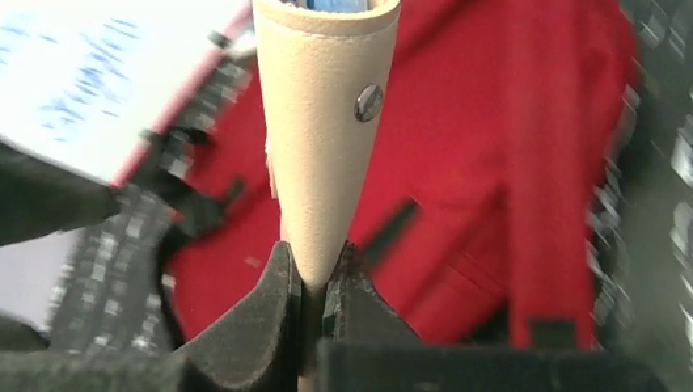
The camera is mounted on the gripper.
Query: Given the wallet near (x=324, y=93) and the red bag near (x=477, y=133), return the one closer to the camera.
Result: the wallet
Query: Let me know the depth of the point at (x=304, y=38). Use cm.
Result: about 8.7 cm
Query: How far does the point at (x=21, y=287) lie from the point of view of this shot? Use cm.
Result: about 78.6 cm
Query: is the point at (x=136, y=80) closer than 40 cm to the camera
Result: no
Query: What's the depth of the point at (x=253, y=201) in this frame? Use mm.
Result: about 464 mm
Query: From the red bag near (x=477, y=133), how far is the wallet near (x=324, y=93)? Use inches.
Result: about 10.4 in
